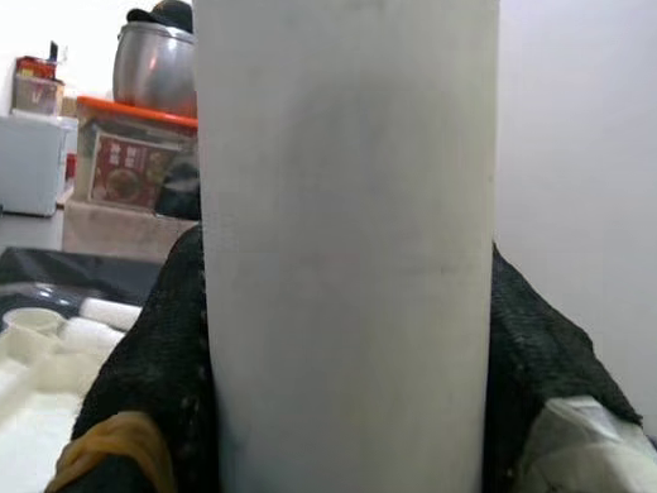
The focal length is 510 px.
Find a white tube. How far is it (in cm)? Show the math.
Position in the image: (345, 62)
Edge pixels: (205, 232), (490, 232)
Apparent span = 490 − 205 = 285 px
Real span ≈ 3.3 cm
Depth = focal length × real span / apparent span = 510 × 3.3 / 285 = 5.9 cm
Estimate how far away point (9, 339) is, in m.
0.485
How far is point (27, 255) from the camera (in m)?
0.809
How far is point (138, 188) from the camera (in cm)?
134.3
